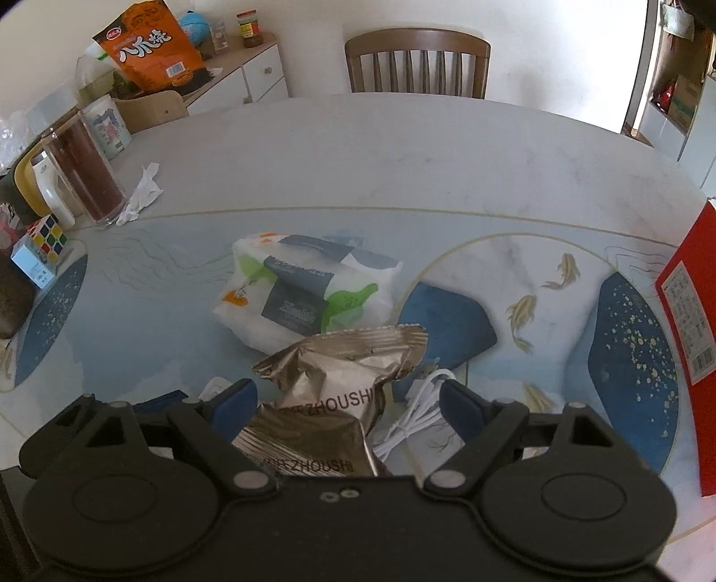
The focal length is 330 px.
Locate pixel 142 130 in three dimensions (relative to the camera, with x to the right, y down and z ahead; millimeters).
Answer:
(-457, -384, 549)

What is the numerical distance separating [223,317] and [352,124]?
32.7cm

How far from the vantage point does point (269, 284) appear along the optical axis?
0.698 feet

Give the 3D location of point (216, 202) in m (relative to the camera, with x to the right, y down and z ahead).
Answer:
(-0.148, -0.114, 0.334)

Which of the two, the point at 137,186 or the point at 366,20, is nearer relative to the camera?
the point at 137,186

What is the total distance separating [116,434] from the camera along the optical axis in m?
0.069

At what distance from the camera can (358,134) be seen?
384 mm

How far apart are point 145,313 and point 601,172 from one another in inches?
21.40

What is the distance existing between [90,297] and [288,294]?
9.98 inches

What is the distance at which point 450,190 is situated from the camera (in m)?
0.303

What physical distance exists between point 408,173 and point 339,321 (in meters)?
0.212

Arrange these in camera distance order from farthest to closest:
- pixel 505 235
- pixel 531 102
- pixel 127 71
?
pixel 531 102 > pixel 127 71 > pixel 505 235

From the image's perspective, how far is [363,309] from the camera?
190mm

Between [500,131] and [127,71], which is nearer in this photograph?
[500,131]

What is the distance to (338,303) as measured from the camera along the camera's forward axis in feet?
0.622

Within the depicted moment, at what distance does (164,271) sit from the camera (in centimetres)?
28.4

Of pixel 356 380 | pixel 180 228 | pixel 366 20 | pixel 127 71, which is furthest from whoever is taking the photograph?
pixel 366 20

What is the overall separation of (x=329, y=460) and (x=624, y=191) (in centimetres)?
44.2

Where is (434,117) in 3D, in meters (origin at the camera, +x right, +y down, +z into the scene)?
(0.115, -0.260, 0.398)

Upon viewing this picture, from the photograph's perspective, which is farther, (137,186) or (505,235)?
(137,186)

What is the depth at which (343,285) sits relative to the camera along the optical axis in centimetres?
19.3

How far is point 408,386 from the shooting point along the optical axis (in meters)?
0.201

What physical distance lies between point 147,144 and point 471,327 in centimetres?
62.9
